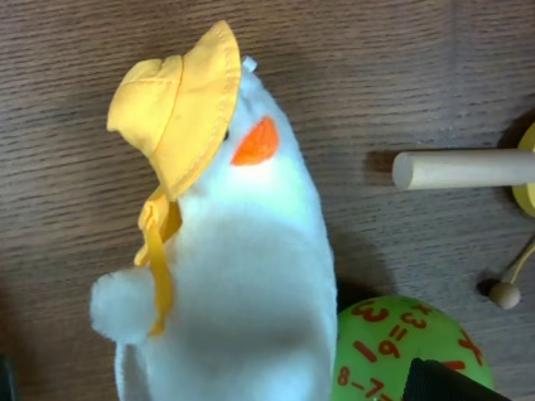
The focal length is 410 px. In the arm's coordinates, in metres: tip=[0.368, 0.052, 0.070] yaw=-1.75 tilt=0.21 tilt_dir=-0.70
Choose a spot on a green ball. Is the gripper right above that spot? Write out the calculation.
Green ball: pixel (394, 329)
Going straight down, the gripper lands at: (213, 339)
Gap right in the picture ≈ 0.063 m
Gap up in the picture ≈ -0.011 m (measured in the arm's xy plane; from this camera angle, the point appears above the landing spot)
Picture right, in the arm's axes = (cos(yaw), sin(yaw)) = (cos(-1.75), sin(-1.75)) = (-0.178, -0.984)
Picture up, in the arm's axes = (-sin(yaw), cos(yaw)) = (0.984, -0.178)
Move = gap right × picture right + gap up × picture up = 0.063 × (-0.178, -0.984) + (-0.011) × (0.984, -0.178) = (-0.022, -0.060) m
Target = tip + move = (0.368, 0.052) + (-0.022, -0.060) = (0.346, -0.008) m
Length of the move = √((-0.022)² + (-0.060)²) = 0.064 m
Lined up (within 0.02 m)? 0.064 ≥ 0.02, so no
